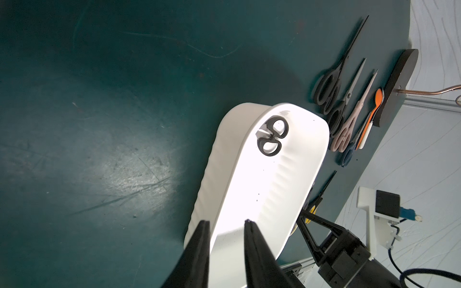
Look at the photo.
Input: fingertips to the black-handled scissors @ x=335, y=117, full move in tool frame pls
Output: 9.0 inches right, 1.0 inches down, 10.4 inches forward
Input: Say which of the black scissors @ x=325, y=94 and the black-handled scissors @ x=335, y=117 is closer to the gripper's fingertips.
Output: black scissors
